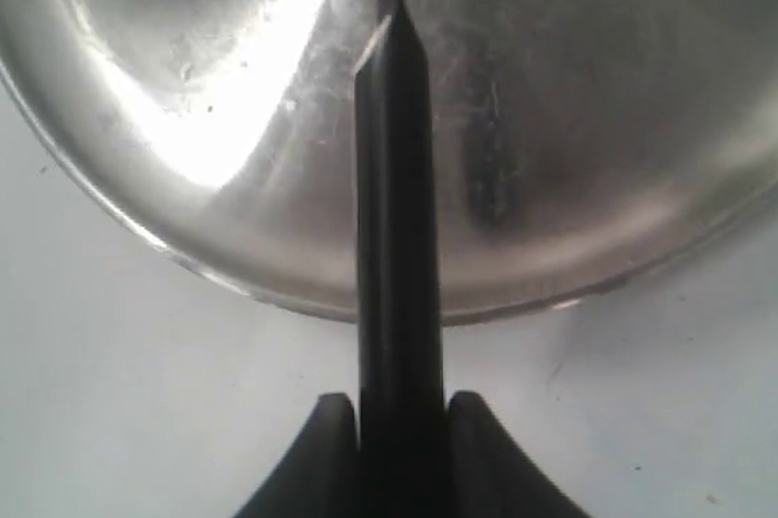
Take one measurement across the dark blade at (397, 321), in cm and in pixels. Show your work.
True size ~ 1.4 cm
Edge pixels: (358, 322), (440, 320)
Apparent size = sqrt((440 - 358)**2 + (322 - 320)**2) = 82 px
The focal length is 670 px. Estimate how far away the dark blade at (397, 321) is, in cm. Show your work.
Distance = focal length * true size / apparent size = 670 * 1.4 / 82 = 11.4 cm
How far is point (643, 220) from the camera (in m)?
0.170
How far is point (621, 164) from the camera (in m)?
0.171
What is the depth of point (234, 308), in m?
0.208
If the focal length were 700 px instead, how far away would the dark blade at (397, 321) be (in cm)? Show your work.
Distance = focal length * true size / apparent size = 700 * 1.4 / 82 = 12.0 cm
